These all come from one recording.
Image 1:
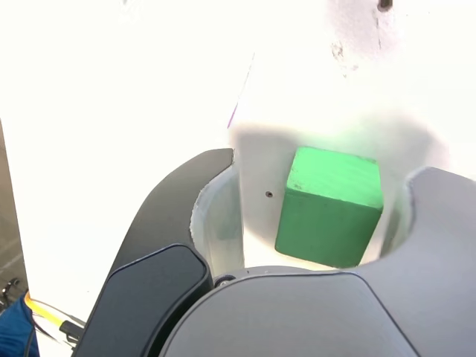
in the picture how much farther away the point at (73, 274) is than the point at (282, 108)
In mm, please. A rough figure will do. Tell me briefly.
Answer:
About 176 millimeters.
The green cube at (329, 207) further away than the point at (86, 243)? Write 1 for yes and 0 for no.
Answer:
0
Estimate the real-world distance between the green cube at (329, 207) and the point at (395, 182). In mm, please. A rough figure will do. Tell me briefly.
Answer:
48 millimeters
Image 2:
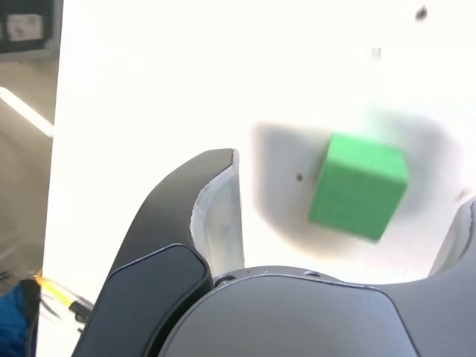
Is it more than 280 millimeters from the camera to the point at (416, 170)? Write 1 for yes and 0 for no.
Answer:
0
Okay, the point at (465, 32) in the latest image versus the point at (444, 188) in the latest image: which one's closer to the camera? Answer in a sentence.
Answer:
It looks like the point at (465, 32) in the latest image is nearer.
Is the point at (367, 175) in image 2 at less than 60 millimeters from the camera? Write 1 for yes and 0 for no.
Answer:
0
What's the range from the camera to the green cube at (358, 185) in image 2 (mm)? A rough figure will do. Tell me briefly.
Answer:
148 millimeters or so.
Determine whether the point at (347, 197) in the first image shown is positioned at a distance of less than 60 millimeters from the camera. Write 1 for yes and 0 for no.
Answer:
0
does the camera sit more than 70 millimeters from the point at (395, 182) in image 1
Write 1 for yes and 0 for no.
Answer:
1
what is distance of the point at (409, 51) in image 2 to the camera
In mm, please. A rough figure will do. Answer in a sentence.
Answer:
It's about 145 millimeters away.
